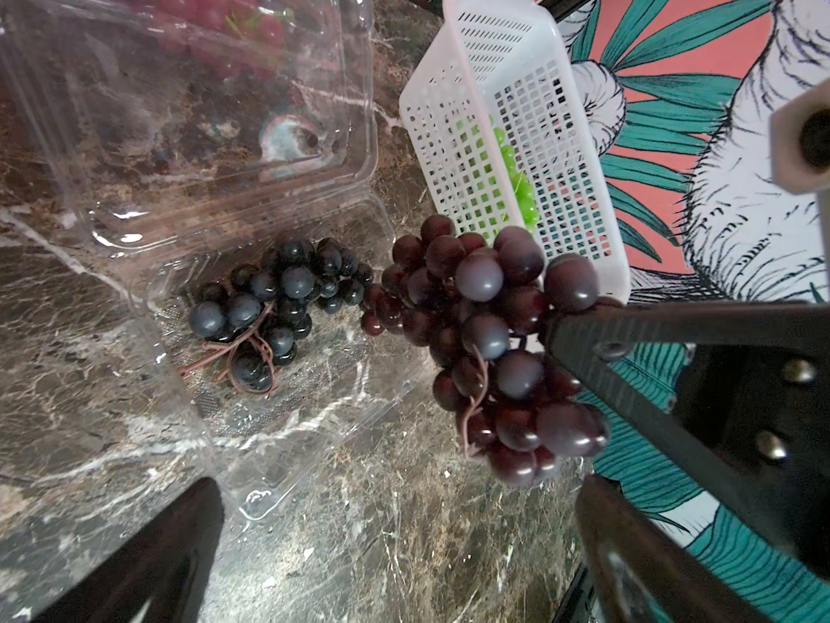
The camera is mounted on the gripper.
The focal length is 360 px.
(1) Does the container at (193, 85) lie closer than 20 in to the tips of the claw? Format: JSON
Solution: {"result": true}
